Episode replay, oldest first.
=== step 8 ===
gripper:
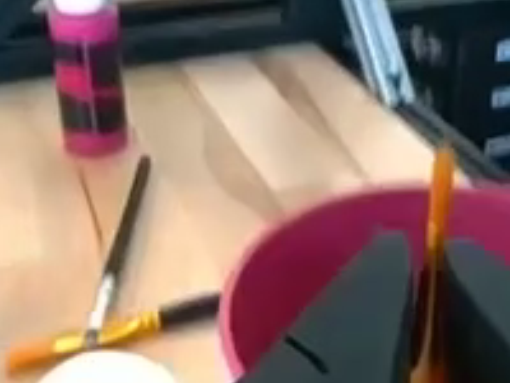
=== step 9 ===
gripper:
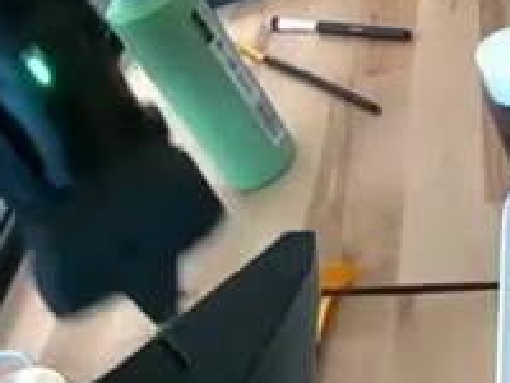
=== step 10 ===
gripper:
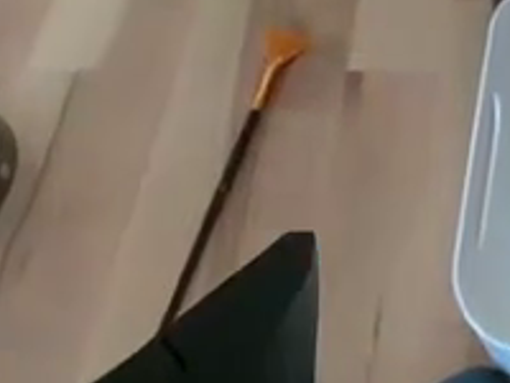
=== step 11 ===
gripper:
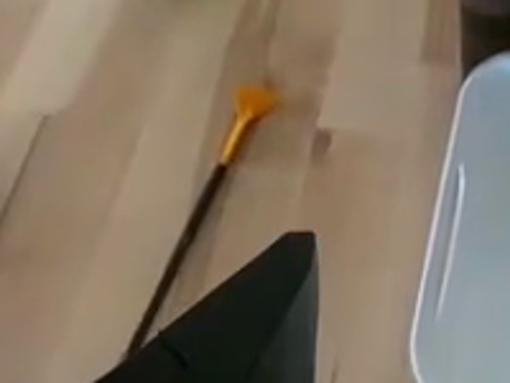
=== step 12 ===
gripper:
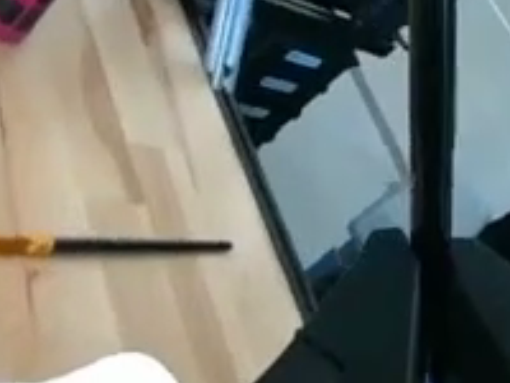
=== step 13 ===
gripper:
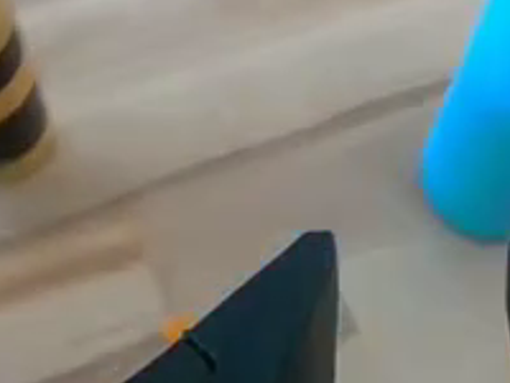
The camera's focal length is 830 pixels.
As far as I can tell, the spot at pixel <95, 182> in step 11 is 40.9 centimeters from the camera.
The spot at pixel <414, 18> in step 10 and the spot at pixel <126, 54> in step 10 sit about 15.0 centimeters from each other.
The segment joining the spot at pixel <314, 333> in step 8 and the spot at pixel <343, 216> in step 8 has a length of 7.9 centimeters.
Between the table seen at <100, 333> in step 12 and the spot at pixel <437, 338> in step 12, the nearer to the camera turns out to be the spot at pixel <437, 338> in step 12.
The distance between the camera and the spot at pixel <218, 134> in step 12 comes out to 60.0 centimeters.
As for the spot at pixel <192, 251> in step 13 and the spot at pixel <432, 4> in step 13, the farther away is the spot at pixel <432, 4> in step 13.
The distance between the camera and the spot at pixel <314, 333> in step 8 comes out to 7.7 centimeters.
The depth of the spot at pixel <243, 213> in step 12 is 56.9 centimeters.
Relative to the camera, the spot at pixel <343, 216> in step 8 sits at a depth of 15.5 centimeters.
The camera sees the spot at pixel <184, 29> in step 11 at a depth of 45.3 centimeters.
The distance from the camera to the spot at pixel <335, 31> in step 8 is 55.9 centimeters.
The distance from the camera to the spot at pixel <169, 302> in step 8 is 33.6 centimeters.
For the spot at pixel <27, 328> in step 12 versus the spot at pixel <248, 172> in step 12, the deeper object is the spot at pixel <248, 172> in step 12.
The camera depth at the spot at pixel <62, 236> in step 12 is 46.1 centimeters.
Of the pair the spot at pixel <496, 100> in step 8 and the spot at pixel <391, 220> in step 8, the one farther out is the spot at pixel <496, 100> in step 8.
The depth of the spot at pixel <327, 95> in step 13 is 29.4 centimeters.
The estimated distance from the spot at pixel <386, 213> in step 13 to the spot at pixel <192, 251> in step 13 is 6.5 centimeters.
